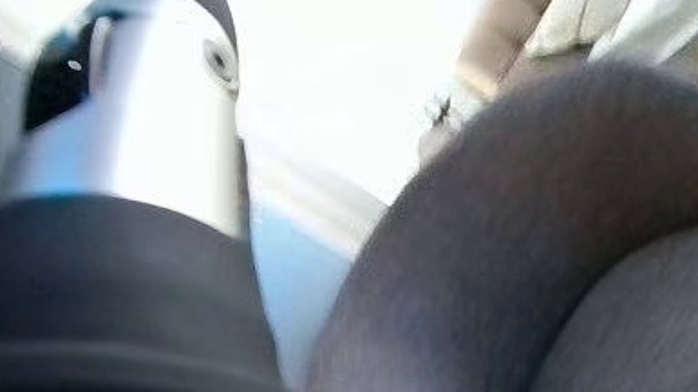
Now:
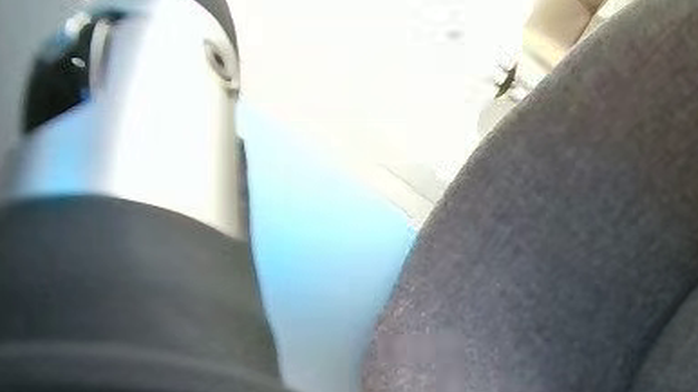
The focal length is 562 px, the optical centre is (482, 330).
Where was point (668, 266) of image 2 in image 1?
[554, 286]
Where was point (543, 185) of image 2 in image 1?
[452, 226]
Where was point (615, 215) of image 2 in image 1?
[511, 248]
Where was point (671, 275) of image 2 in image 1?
[558, 293]
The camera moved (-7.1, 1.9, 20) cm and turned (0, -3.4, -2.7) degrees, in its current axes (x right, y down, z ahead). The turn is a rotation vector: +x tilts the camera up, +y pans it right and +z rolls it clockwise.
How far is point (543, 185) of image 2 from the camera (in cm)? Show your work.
In image 1: (452, 226)
Lens distortion: small
With the camera's turn undone = (452, 226) rotated by (0, 3.4, 2.7) degrees = (490, 226)
Disparity in x = 490 - 543 = -53 px
Pixels from centre = 490 - 482 = 8 px
Depth = (focal length * move right - pixels from centre * move ahead) / disparity = (562 * (-7.1) - 8 * 20) / (-53) = (-3990.2 - 160) / (-53) = -4150.2 / (-53) = 78.3 cm
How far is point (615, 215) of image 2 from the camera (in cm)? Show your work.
In image 1: (511, 248)
Lens distortion: small
With the camera's turn undone = (511, 248) rotated by (0, 3.4, 2.7) degrees = (548, 250)
Disparity in x = 548 - 615 = -67 px
Pixels from centre = 548 - 482 = 66 px
Depth = (focal length * move right - pixels from centre * move ahead) / disparity = (562 * (-7.1) - 66 * 20) / (-67) = (-3990.2 - 1320) / (-67) = -5310.2 / (-67) = 79.3 cm
